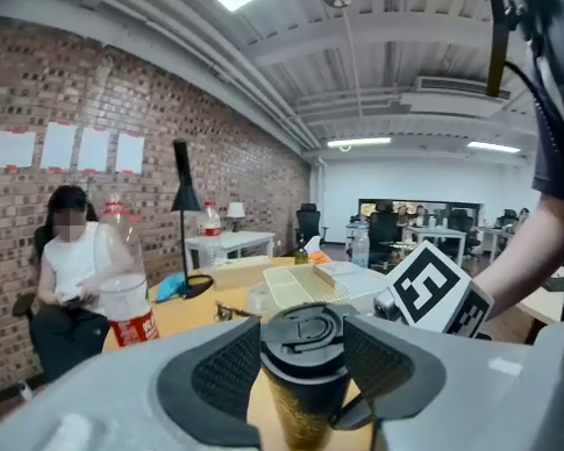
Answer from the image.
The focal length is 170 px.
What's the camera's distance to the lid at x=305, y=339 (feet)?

It's about 0.4 feet away.

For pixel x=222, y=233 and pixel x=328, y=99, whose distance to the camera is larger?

My answer is pixel x=328, y=99.

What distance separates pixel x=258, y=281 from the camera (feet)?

Pixel x=258, y=281 sits about 2.2 feet away.

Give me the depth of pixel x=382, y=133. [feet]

11.5 feet or so.

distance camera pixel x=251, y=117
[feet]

Approximately 7.7 feet.

